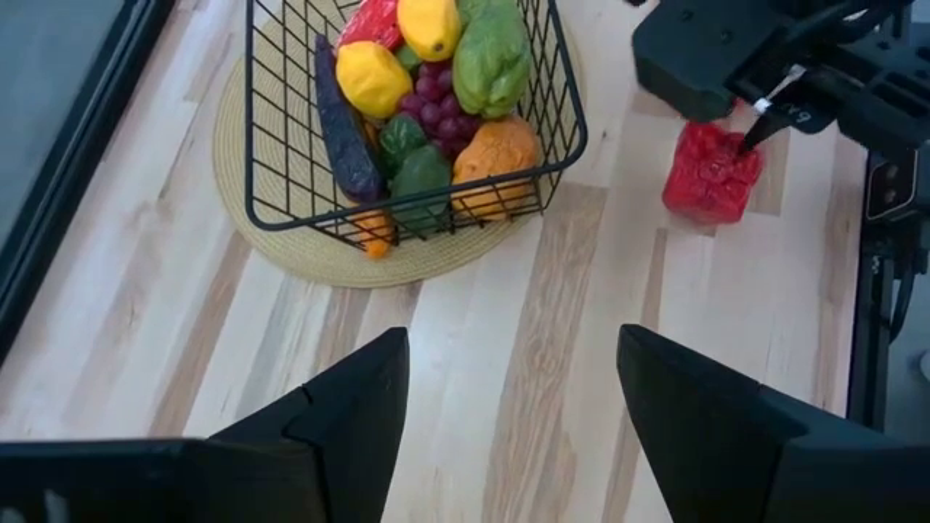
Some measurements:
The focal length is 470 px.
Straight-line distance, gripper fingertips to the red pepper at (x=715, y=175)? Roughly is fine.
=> Approx. 11 inches
